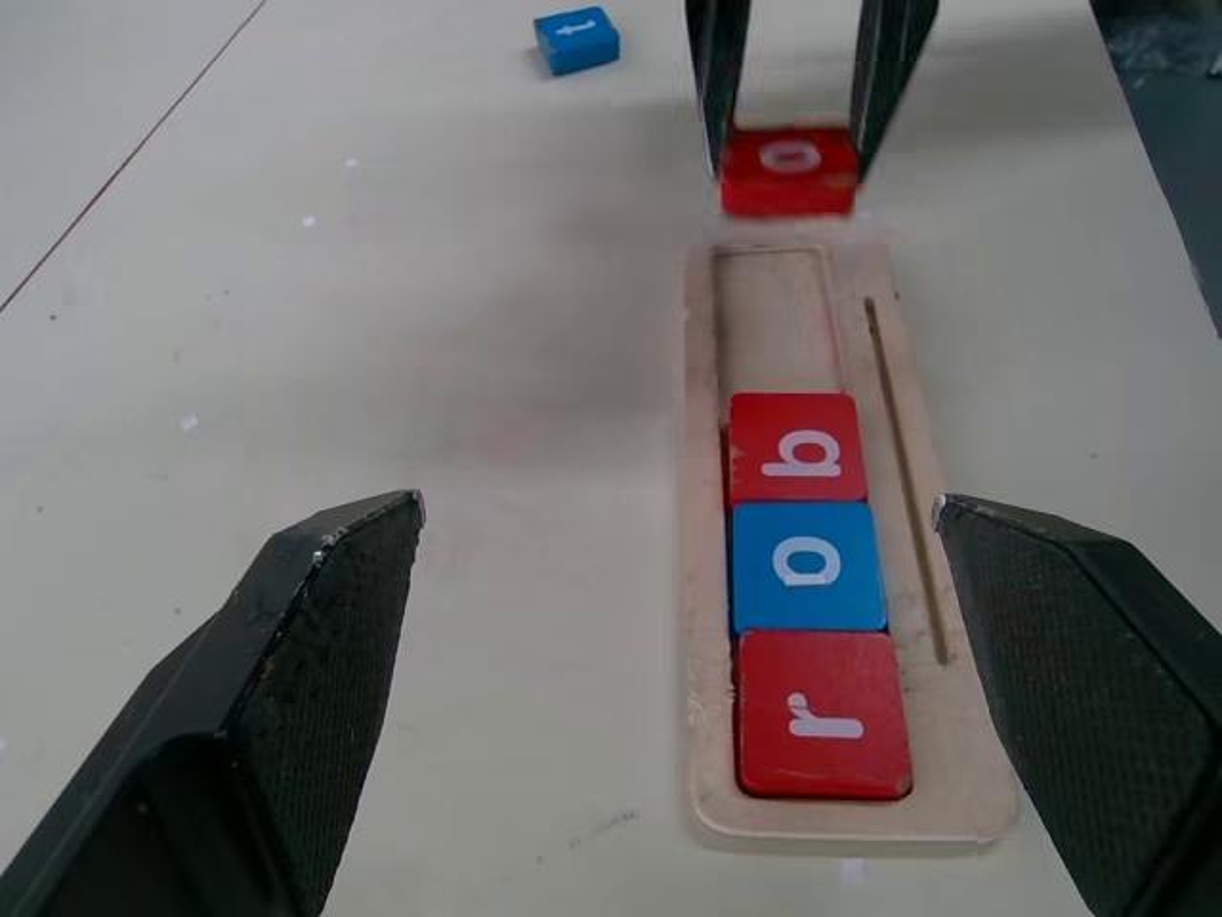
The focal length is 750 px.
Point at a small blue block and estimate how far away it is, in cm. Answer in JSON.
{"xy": [573, 39], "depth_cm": 30.0}
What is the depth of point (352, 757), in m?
0.077
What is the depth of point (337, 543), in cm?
7.6
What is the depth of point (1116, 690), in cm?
6.7
